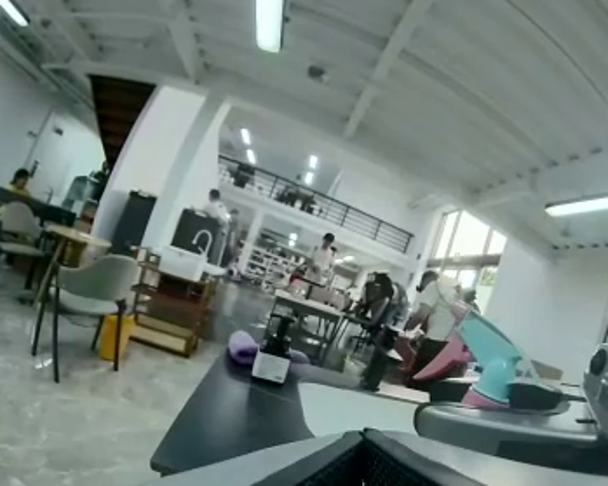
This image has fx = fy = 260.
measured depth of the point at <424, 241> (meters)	4.98
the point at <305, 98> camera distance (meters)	3.03
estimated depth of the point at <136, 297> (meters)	2.37
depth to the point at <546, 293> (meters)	3.17
